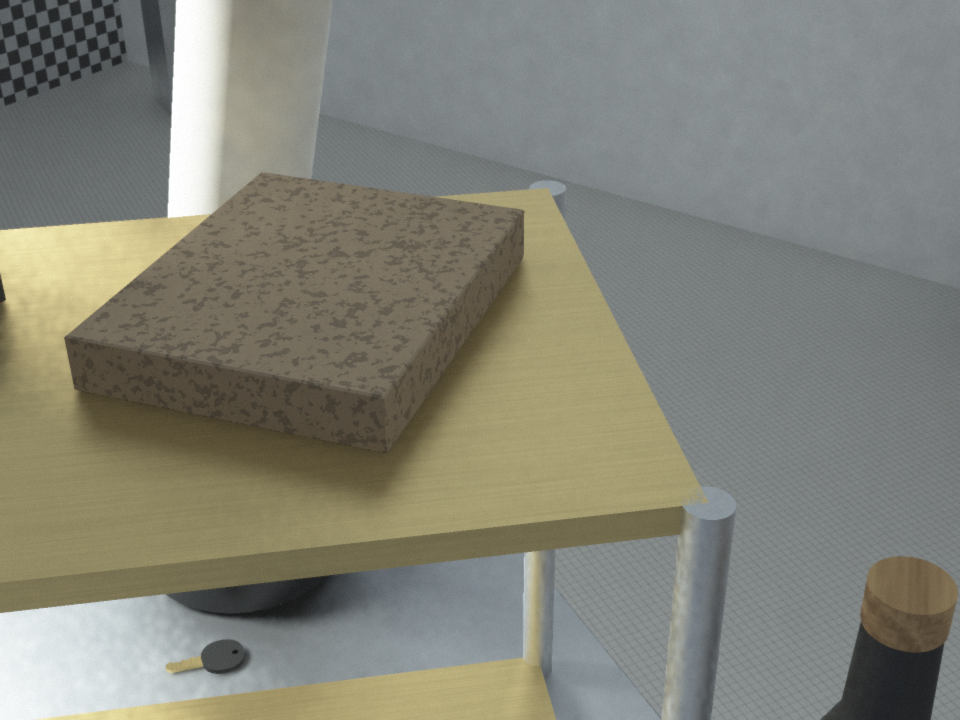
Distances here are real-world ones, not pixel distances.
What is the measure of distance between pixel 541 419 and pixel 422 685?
1.212 feet

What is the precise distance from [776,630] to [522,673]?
1.428 metres

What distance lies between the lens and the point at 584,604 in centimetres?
220.9

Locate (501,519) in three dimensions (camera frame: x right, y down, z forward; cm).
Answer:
(0.7, 5.3, 44.4)

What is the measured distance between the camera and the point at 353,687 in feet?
2.665

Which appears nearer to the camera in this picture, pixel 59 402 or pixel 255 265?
pixel 59 402

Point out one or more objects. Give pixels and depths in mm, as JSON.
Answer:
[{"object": "box", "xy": [304, 309], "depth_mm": 515}]

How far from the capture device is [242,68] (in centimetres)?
67.6

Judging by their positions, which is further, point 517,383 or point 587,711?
point 587,711

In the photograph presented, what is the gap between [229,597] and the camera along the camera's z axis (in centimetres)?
87.4

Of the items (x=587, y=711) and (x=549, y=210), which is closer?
(x=549, y=210)

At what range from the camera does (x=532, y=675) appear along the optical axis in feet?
2.690

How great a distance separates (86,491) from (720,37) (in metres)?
2.939

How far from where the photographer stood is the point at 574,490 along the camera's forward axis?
457mm

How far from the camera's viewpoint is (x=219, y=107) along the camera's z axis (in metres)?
0.691

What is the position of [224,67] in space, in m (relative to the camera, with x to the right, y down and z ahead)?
(-0.129, -0.148, 0.676)

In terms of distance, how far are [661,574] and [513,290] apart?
5.786 feet

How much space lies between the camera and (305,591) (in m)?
0.897
